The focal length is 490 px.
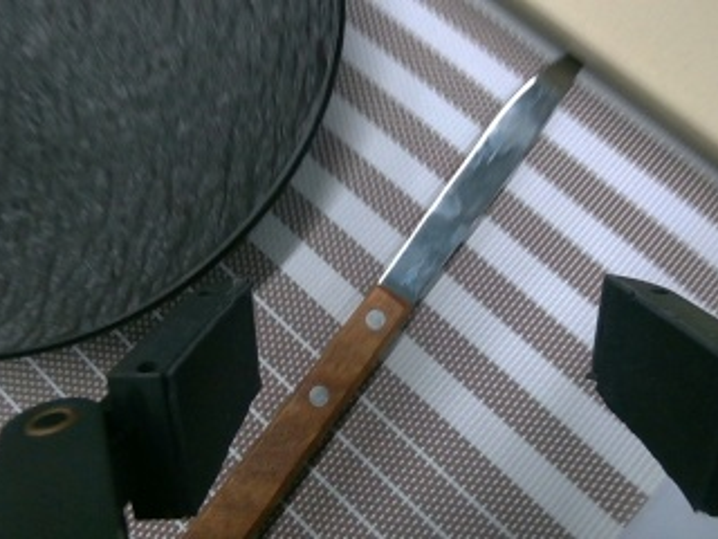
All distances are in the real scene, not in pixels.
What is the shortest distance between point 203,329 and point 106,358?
109 mm

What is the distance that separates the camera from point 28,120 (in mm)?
179

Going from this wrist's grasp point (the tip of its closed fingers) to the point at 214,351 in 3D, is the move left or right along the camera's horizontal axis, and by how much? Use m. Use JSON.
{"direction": "left", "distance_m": 0.039}

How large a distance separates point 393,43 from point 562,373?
130mm

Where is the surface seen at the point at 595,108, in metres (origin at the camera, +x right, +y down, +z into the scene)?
(0.083, -0.056, 0.165)

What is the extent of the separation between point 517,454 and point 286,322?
0.085 m

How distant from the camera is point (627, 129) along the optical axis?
0.532 feet

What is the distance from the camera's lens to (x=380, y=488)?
5.92 inches

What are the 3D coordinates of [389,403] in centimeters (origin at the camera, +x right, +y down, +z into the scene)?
(1.0, 4.3, 15.5)

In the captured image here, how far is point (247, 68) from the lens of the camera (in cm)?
17.1

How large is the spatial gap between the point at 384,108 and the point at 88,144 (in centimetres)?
10.5

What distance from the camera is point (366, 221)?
0.552 ft

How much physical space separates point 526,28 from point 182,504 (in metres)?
0.180

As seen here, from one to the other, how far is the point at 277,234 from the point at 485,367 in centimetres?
8.3

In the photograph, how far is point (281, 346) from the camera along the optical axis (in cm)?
16.3

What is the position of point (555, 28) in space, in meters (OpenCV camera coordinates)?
(0.070, -0.085, 0.167)

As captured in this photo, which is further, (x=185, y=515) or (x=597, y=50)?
(x=597, y=50)

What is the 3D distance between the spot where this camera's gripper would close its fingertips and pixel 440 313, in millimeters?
48

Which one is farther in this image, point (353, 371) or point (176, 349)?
point (353, 371)

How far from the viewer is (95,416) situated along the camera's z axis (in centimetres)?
6.5

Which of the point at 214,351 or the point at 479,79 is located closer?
the point at 214,351

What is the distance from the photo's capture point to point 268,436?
0.147 metres

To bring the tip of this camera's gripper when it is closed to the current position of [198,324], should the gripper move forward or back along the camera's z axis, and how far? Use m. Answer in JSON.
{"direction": "back", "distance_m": 0.034}

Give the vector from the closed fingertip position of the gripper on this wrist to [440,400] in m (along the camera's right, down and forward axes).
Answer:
(0.010, 0.034, 0.041)

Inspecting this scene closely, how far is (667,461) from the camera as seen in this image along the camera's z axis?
7.7 centimetres
